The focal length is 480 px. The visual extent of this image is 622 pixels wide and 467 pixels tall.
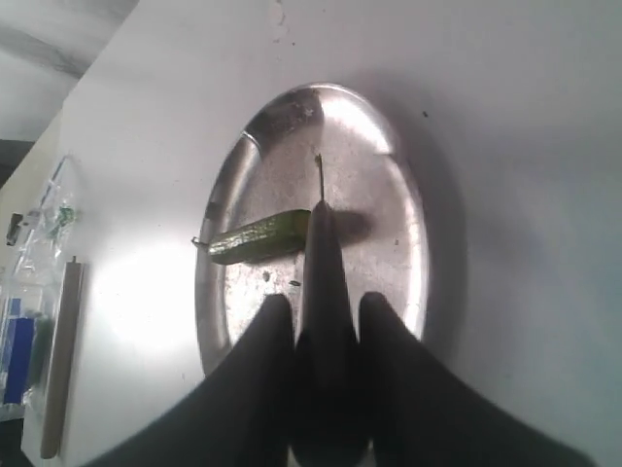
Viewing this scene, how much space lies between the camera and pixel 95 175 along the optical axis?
0.775m

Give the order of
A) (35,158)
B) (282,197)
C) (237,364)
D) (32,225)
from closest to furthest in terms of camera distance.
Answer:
(237,364)
(282,197)
(32,225)
(35,158)

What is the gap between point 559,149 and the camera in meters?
0.215

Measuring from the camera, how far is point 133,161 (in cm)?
65.0

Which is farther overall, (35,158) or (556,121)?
(35,158)

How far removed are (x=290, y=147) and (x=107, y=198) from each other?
1.483 feet

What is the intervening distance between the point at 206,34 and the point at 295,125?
0.243 meters

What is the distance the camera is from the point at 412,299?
24.8cm

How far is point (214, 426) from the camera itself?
65 millimetres

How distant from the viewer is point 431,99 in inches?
10.74

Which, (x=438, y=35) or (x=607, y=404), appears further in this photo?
(x=438, y=35)

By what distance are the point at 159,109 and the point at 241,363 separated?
0.573 metres

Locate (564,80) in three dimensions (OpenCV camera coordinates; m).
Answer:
(0.117, -0.061, 0.222)

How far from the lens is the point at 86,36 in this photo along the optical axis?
3.285ft

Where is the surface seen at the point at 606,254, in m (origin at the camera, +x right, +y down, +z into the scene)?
(0.119, 0.016, 0.193)

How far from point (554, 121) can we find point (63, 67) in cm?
116.9

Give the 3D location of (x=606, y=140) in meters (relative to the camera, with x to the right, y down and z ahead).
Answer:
(0.124, -0.030, 0.201)

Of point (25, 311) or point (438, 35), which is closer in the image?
point (438, 35)

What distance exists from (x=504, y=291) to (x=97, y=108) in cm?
79.2

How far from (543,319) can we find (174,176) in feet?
1.386

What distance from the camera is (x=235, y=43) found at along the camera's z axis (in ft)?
1.547

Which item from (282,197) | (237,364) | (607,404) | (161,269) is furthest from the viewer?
(161,269)

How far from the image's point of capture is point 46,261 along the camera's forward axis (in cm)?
91.6
